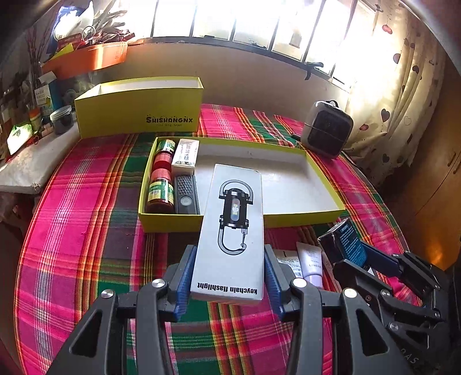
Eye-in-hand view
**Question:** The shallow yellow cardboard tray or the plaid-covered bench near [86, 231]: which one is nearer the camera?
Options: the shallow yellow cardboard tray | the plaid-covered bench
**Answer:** the plaid-covered bench

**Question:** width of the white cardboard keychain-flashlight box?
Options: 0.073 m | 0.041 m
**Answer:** 0.041 m

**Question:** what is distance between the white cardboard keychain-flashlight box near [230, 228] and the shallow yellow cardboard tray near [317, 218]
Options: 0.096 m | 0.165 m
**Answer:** 0.165 m

